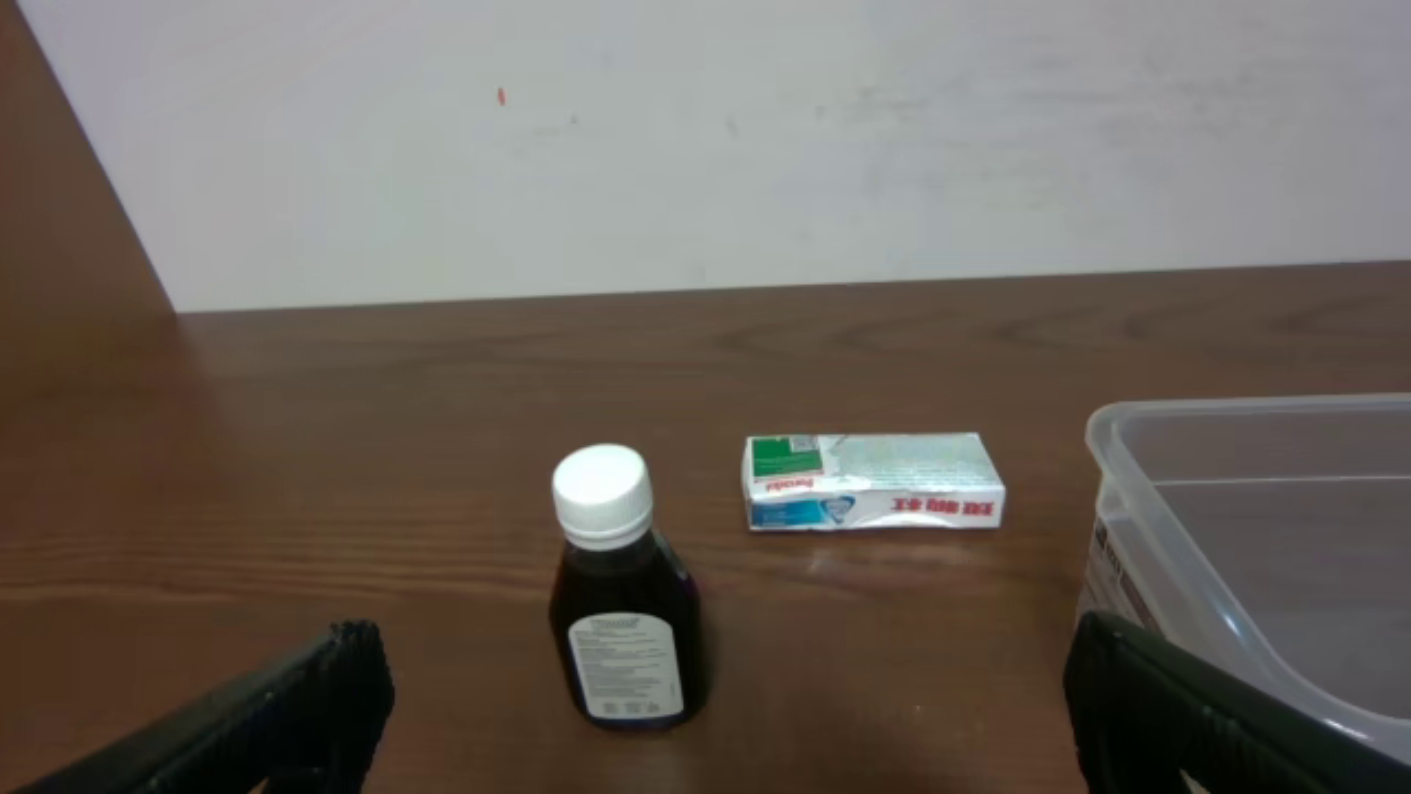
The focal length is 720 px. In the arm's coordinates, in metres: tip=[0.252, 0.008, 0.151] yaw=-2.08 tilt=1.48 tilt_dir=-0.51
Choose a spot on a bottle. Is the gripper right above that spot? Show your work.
Bottle: at (625, 607)
Going straight down, the gripper lands: below the picture
Offset right in the picture ≈ -0.033 m
Offset up in the picture ≈ 0.100 m
Picture right, in the arm's axes = (cos(yaw), sin(yaw)) = (cos(-2.08), sin(-2.08)) = (-0.487, -0.873)
Picture up, in the arm's axes = (-sin(yaw), cos(yaw)) = (0.873, -0.487)
Move = offset right × picture right + offset up × picture up = -0.033 × (-0.487, -0.873) + 0.100 × (0.873, -0.487) = (0.103, -0.020) m
New position = tip + move = (0.252, 0.008) + (0.103, -0.020) = (0.355, -0.012) m
Distance to move = √(0.103² + (-0.020)²) = 0.105 m
Lined up (within 0.02 m)? 0.105 ≥ 0.02, so no
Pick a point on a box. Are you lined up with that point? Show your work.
Box: at (821, 481)
Going straight down, the gripper lands: below the picture
Offset right in the picture ≈ 0.046 m
Offset up in the picture ≈ 0.203 m
Picture right, in the arm's axes = (cos(yaw), sin(yaw)) = (cos(-2.08), sin(-2.08)) = (-0.487, -0.873)
Picture up, in the arm's axes = (-sin(yaw), cos(yaw)) = (0.873, -0.487)
Move = offset right × picture right + offset up × picture up = 0.046 × (-0.487, -0.873) + 0.203 × (0.873, -0.487) = (0.155, -0.139) m
New position = tip + move = (0.252, 0.008) + (0.155, -0.139) = (0.407, -0.131) m
Distance to move = √(0.155² + (-0.139)²) = 0.208 m
Lined up (within 0.02 m)? 0.208 ≥ 0.02, so no
